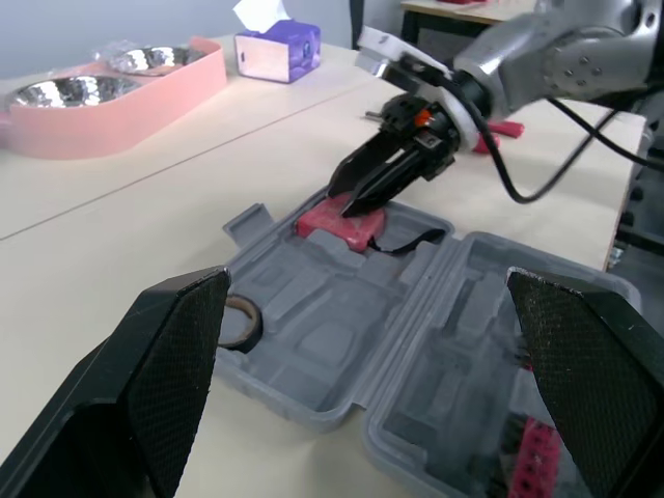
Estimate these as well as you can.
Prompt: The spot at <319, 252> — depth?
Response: 11.9 inches

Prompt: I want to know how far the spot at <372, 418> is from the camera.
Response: 7.6 inches

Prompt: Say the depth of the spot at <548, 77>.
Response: 11.2 inches

